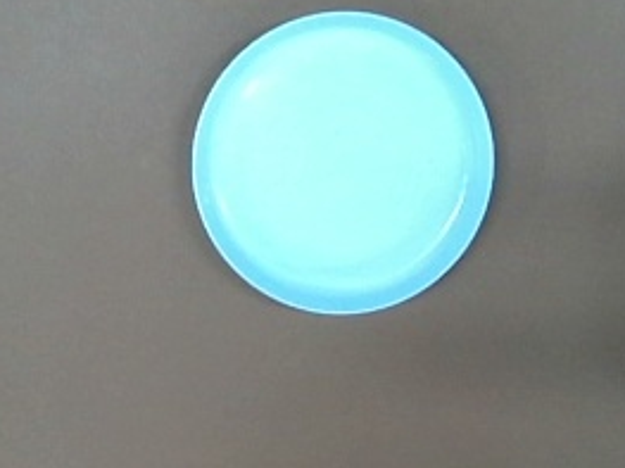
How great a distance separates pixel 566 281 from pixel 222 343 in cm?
22.8

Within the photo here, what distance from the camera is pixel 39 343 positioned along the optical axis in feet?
1.994

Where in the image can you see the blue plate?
(343, 162)

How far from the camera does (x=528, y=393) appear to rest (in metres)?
0.613

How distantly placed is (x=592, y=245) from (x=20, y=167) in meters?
0.371

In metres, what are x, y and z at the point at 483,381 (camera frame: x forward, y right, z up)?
(0.612, 0.113, -0.099)

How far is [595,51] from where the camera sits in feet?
1.910

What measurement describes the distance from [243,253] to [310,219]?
0.047 meters

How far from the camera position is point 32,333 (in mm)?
606

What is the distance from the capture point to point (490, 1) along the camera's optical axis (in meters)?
0.578

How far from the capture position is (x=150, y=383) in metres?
0.611

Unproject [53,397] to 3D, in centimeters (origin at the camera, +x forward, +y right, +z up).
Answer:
(61.3, -17.7, -11.2)

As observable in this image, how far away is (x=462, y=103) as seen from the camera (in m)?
0.574

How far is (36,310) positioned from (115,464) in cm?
11.9

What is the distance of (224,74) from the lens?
1.863 feet
